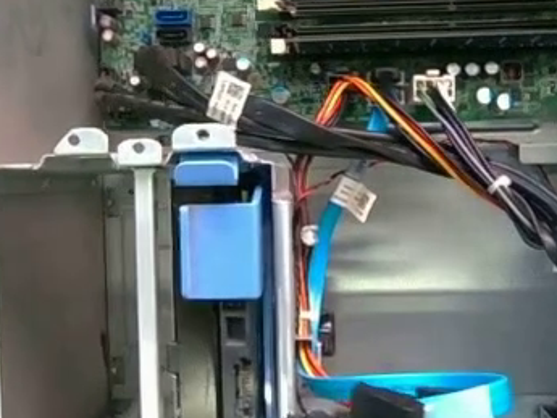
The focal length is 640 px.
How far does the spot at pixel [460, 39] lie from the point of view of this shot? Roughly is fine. 28 cm.
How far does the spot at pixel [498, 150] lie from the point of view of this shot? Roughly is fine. 31 cm.
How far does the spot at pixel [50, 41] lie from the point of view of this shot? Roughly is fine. 26 cm.
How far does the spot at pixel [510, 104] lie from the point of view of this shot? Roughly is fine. 30 cm.
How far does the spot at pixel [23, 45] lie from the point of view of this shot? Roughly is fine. 24 cm.
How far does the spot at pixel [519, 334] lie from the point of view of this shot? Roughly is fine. 33 cm.
